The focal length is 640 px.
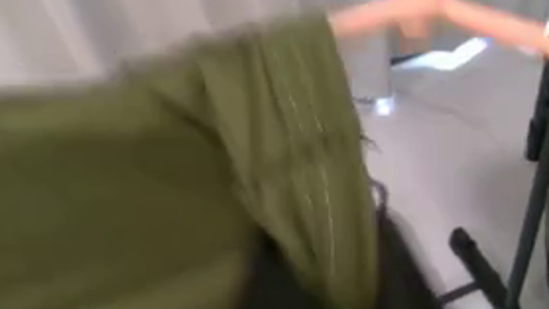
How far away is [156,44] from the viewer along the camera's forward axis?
144.0 centimetres

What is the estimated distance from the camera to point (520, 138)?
1.507 meters

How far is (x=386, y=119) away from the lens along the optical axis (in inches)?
63.94

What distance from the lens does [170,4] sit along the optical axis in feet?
4.541

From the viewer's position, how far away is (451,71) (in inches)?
66.81

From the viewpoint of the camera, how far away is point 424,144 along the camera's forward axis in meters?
1.547

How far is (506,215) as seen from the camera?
1.368 m

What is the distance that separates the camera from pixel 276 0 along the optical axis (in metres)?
1.413
